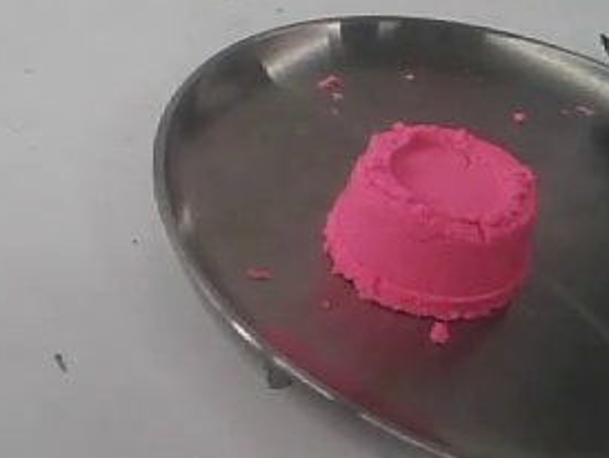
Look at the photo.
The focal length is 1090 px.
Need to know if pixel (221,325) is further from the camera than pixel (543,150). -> No
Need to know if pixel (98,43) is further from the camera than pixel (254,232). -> Yes
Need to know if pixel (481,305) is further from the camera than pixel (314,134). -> No
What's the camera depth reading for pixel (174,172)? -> About 15.2in
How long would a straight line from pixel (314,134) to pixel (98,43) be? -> About 4.0in
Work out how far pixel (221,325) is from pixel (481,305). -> About 3.2in
